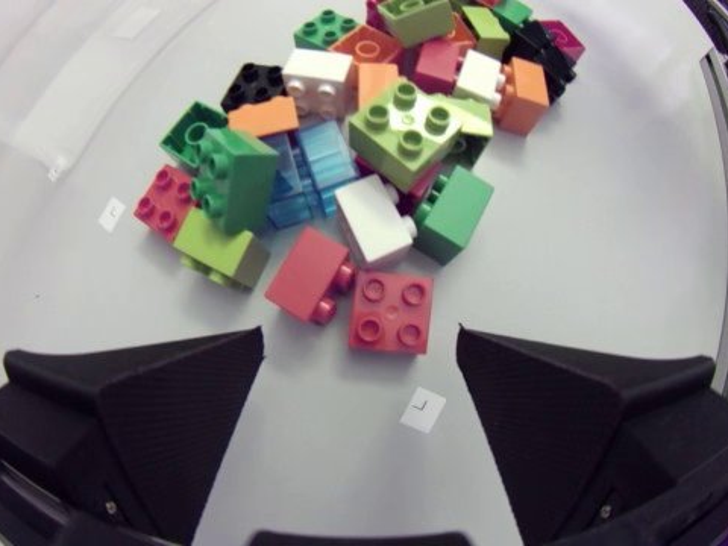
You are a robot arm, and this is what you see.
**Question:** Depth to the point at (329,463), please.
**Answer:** 5.6 in.

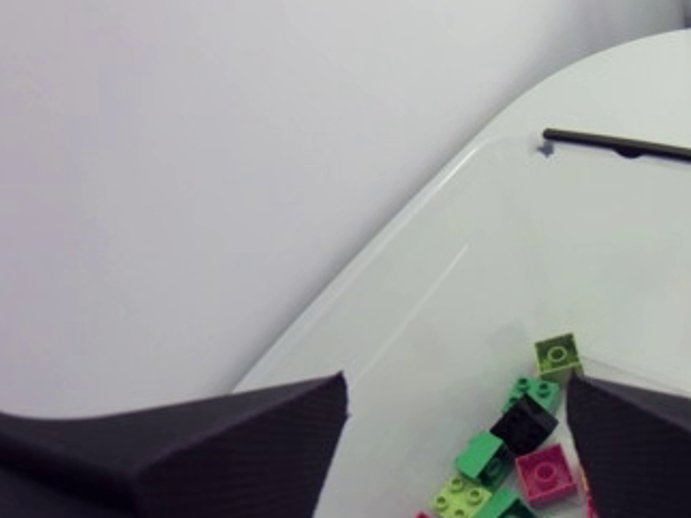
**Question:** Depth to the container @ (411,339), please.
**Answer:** 10.2 in.

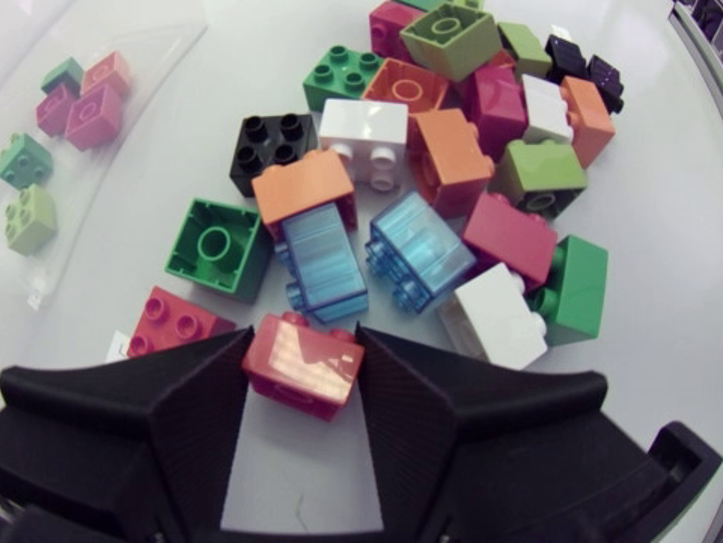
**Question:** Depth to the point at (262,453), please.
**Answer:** 4.5 in.

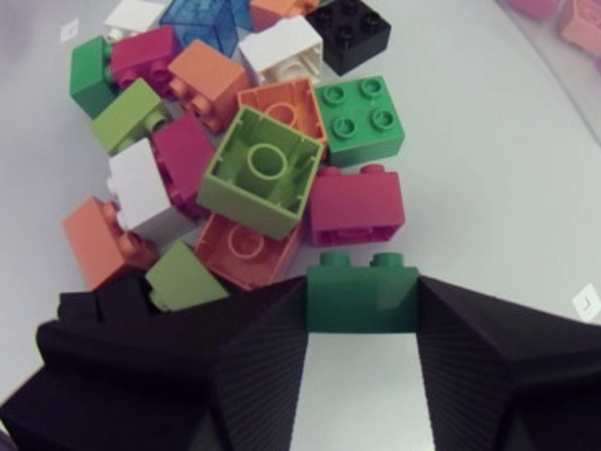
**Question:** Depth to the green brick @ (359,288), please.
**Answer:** 3.8 in.

